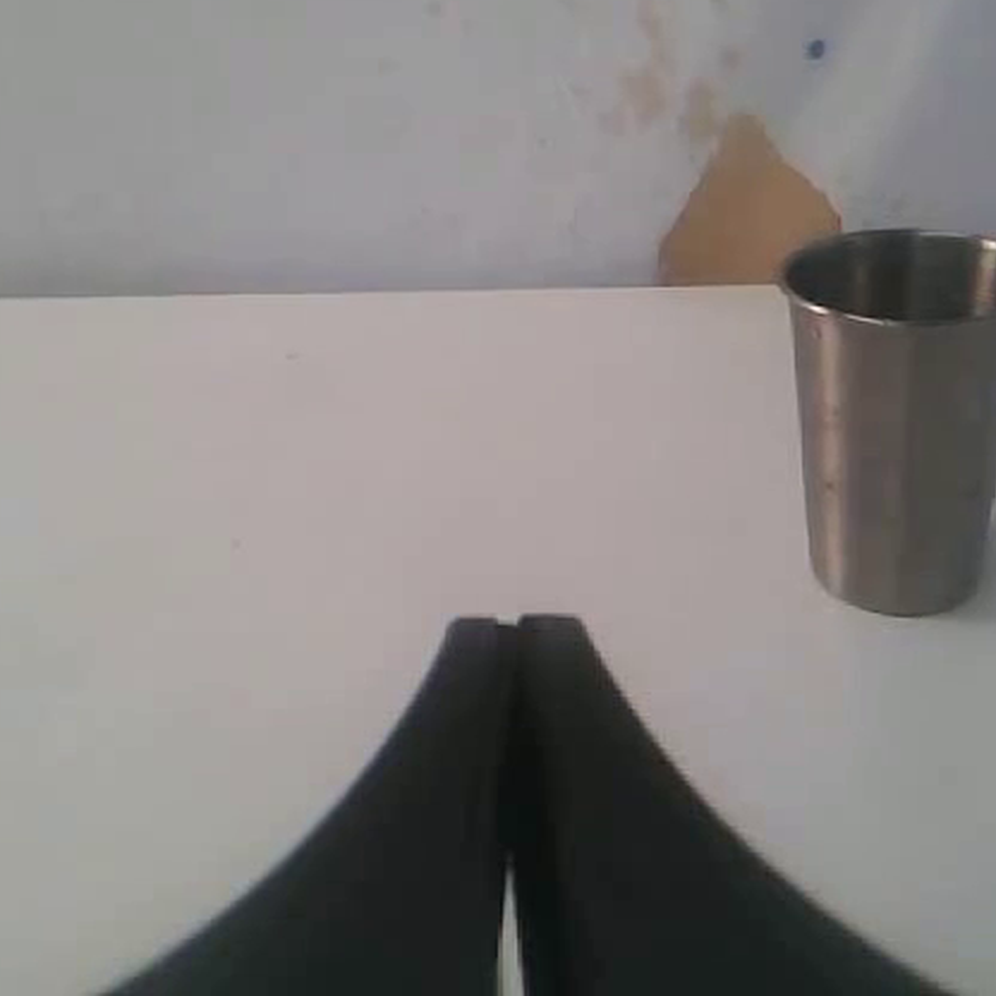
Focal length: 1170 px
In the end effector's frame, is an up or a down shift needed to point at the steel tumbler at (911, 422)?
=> down
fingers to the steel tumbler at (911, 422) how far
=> 30.2cm
